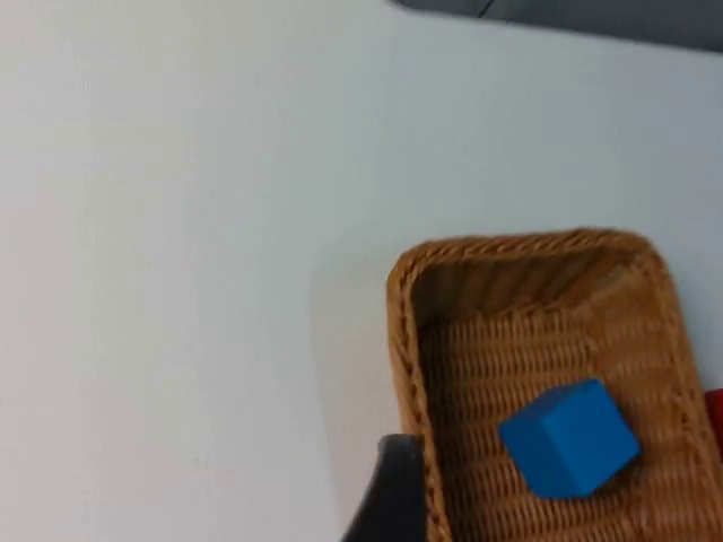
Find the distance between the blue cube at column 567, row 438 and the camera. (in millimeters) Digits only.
398
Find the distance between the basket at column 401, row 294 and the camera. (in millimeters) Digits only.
386
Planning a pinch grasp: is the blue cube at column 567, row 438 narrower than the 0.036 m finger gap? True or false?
false
